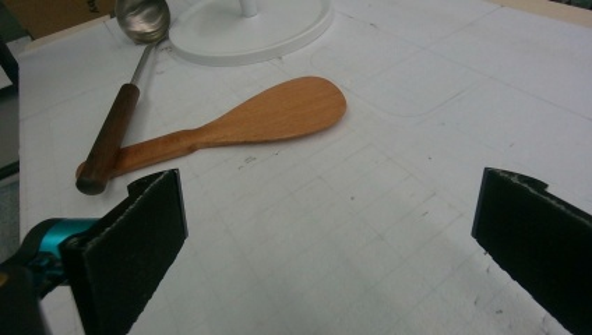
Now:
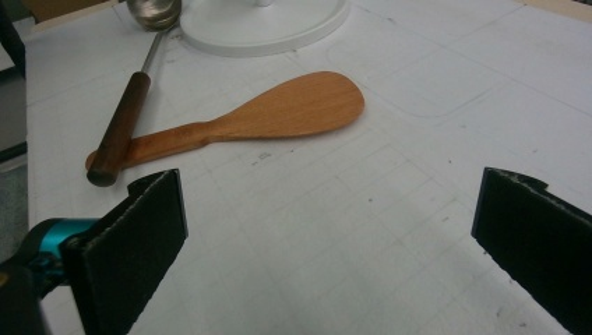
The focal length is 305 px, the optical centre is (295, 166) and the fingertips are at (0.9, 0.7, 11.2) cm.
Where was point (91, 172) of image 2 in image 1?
[80, 181]
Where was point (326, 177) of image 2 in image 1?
[309, 178]
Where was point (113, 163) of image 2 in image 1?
[102, 172]
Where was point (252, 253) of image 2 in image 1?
[237, 253]
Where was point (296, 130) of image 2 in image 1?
[281, 133]
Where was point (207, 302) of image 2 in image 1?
[194, 302]
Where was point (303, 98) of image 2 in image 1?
[287, 102]
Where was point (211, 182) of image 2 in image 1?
[198, 186]
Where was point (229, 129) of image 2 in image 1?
[216, 135]
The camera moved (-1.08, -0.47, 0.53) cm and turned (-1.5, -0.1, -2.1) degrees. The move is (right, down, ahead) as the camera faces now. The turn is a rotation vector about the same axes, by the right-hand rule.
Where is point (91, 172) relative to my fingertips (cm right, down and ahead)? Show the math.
In image 1: (80, 181)
Lens distortion: small, but the shift is too small to rely on once the turn is undone
Depth by eye: about 19.7 cm
Right of the camera: about -13.4 cm
Down from the camera: about 0.4 cm
From the fingertips = (right, down, depth) - fingertips = (-13.4, 0.4, 19.7) - (0.9, 0.7, 11.2) = (-14.3, -0.3, 8.5) cm
Would closing now pinch that exact spot? no
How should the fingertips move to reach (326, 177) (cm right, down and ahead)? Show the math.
In image 1: (309, 178)
Lens distortion: small
With the camera's turn undone = (309, 178) rotated by (1.5, 0.1, 2.1) degrees = (309, 171)
Shift in x = 309 - 326 = -17 px
Pixels from centre = 309 - 295 = 14 px
Depth = (focal length * move right - pixels from centre * move ahead) / shift = (305 * (-1.08) - 14 * 0.53) / (-17) = (-329.4 - 7.42) / (-17) = -336.82 / (-17) = 19.8 cm
Right of the camera = (x - centre x) * depth / focal length = (326 - 295) * 19.8 / 305 = 2.0 cm
Down from the camera = (y - centre y) * depth / focal length = (177 - 166) * 19.8 / 305 = 0.7 cm
From the fingertips = (right, down, depth) - fingertips = (2.0, 0.7, 19.8) - (0.9, 0.7, 11.2) = (1.1, 0.0, 8.6) cm
Would closing now pinch that exact spot? no
